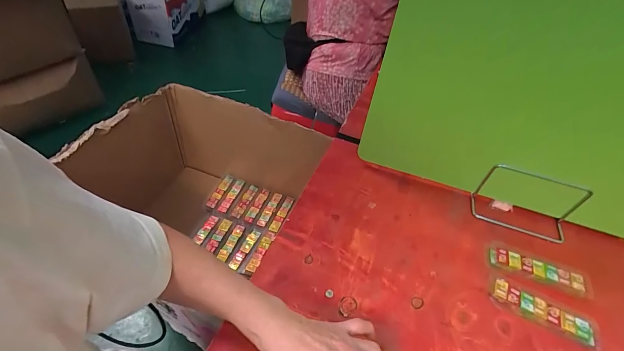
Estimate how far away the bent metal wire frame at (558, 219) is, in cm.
51.9
